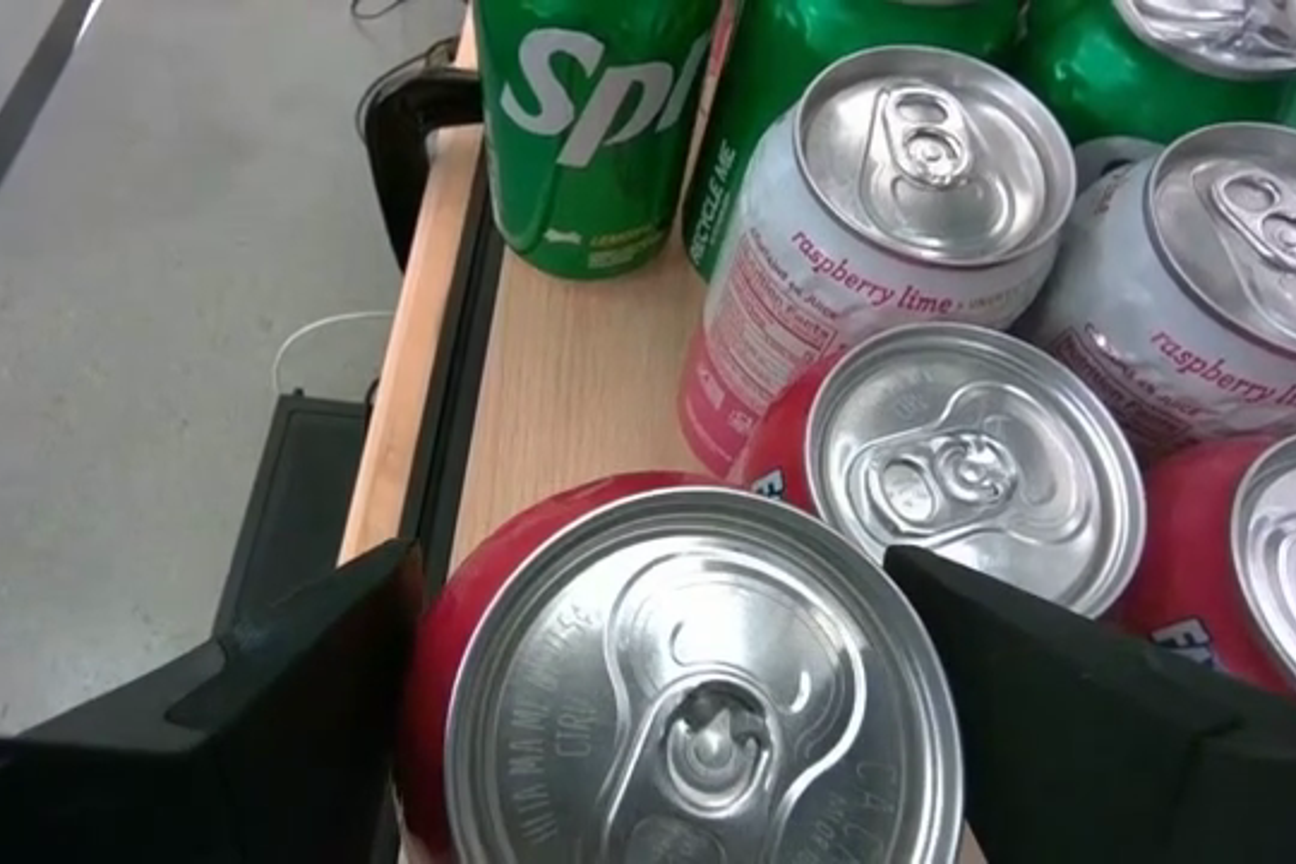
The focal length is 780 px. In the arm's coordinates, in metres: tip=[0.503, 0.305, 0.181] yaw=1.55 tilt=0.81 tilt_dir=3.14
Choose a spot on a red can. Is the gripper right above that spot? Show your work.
Red can: at (685, 685)
Going straight down, the gripper lands at: (654, 574)
Error right in the image ≈ 0.000 m
Error up in the image ≈ -0.019 m
Image right, in the arm's axes = (cos(yaw), sin(yaw)) = (cos(1.55), sin(1.55)) = (0.021, 1.000)
Image up, in the arm's axes = (-sin(yaw), cos(yaw)) = (-1.000, 0.021)
Move = error right * image right + error up * image up = 0.000 * (0.021, 1.000) + (-0.019) * (-1.000, 0.021) = (0.019, 0.000) m
Goal = tip + move = (0.503, 0.305) + (0.019, 0.000) = (0.522, 0.305) m
Distance to move = sqrt(0.019^2 + 0.000^2) = 0.019 m
Lined up (within 0.02 m)? 0.019 < 0.02, so yes
